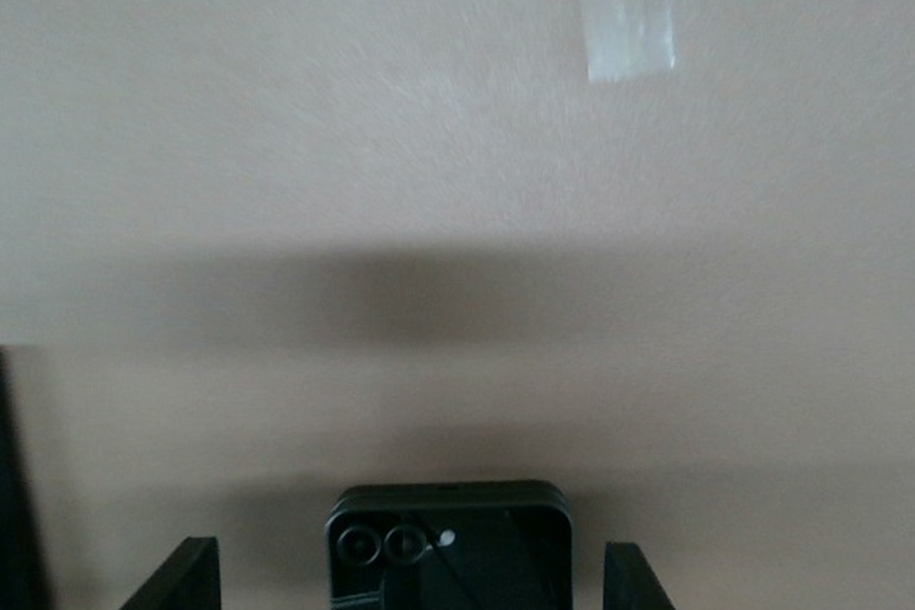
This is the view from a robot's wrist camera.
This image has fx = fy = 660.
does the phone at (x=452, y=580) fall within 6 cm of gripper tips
Yes
